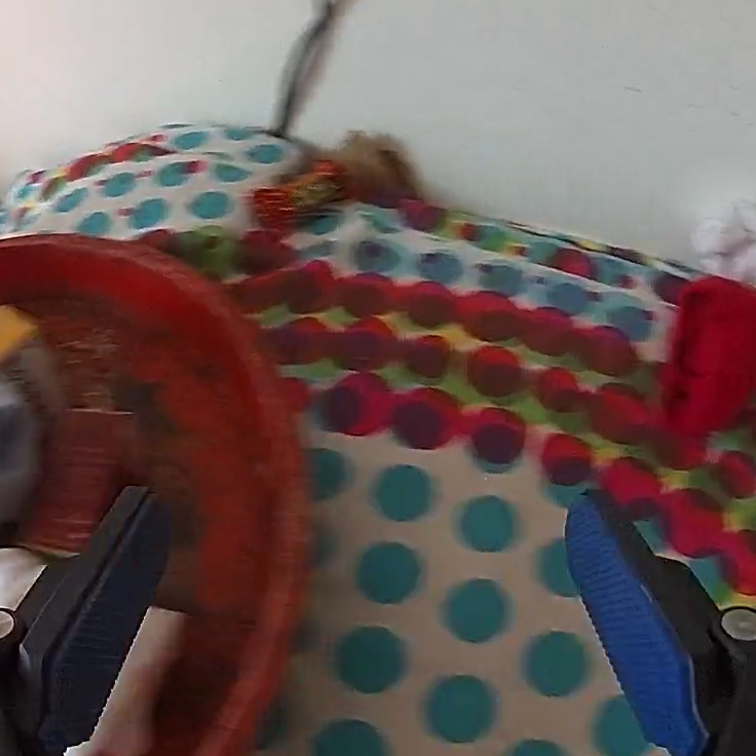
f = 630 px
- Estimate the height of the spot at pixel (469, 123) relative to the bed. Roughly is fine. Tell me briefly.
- It's 5 cm up.
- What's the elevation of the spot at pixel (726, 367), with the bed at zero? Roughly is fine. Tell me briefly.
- Its height is 4 cm.
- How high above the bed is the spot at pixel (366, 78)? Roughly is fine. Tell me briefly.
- It's 7 cm up.
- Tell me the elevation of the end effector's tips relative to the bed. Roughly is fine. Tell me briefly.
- I'd estimate 10 cm.
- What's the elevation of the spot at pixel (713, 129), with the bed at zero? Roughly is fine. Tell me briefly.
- It's 9 cm up.
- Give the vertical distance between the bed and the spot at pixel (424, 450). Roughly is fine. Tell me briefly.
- It's 0 cm up.
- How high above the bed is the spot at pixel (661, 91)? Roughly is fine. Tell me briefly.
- Its height is 10 cm.
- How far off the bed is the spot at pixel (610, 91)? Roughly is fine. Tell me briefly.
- Its height is 9 cm.
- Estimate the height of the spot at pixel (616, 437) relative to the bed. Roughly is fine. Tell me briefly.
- It's 0 cm up.
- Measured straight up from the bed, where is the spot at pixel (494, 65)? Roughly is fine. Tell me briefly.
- It's 9 cm up.
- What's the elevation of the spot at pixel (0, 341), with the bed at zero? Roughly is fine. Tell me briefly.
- Its height is 5 cm.
